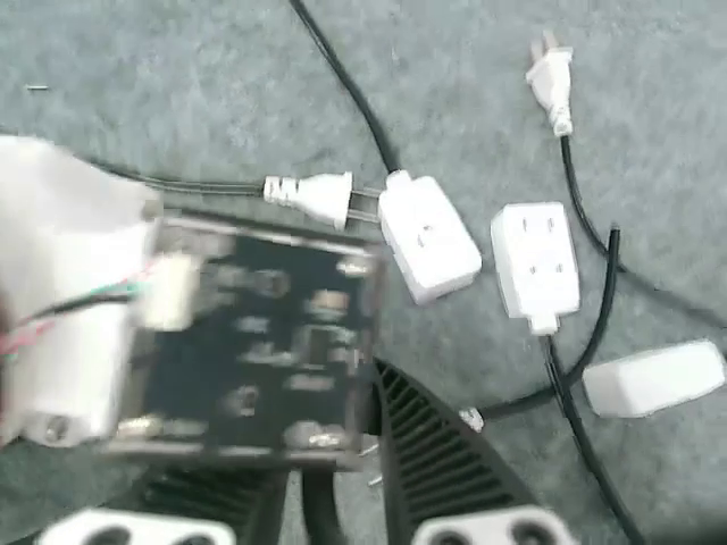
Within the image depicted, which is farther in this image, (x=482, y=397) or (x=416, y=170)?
(x=416, y=170)

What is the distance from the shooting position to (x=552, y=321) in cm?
22.5

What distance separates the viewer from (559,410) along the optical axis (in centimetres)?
22.9

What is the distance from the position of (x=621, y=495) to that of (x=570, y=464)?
26mm

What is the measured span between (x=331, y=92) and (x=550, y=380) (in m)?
0.171

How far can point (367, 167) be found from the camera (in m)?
0.245

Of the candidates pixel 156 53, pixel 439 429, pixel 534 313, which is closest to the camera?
pixel 439 429

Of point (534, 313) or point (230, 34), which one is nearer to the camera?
point (534, 313)

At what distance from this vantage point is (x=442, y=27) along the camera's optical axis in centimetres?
26.7

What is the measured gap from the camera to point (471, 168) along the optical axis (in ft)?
0.825

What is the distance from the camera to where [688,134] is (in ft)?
0.889

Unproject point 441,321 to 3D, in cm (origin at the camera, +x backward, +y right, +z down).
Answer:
(-23.2, 3.0, 2.2)

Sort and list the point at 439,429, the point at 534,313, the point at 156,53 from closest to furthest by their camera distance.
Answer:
the point at 439,429 < the point at 534,313 < the point at 156,53

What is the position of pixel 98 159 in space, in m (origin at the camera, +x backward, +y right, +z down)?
(-0.231, -0.124, -0.051)

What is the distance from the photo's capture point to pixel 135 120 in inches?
9.34

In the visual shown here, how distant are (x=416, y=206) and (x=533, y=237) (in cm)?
5.3

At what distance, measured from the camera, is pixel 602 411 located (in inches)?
8.85

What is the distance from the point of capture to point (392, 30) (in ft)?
0.864

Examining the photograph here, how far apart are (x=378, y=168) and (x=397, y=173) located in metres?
0.015

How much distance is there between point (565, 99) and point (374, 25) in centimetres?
10.3

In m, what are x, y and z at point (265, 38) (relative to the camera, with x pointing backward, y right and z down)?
(-0.254, -0.054, -0.116)

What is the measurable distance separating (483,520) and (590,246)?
0.663 feet
